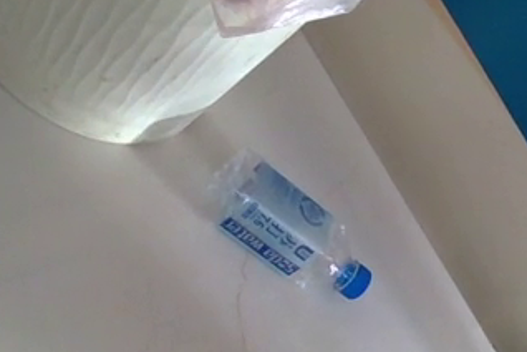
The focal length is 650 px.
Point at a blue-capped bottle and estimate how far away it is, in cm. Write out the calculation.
Pixel: (269, 216)
Endpoints: (268, 263), (315, 201)
Apparent span = √((315 − 268)² + (263 − 201)²) = 78 px
Physical span ≈ 6.5 cm
Depth = focal length × physical span ÷ apparent span = 650 × 6.5 ÷ 78 = 54.2 cm
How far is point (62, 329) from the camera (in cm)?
42.5
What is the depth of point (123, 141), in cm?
51.9
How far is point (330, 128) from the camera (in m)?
0.711
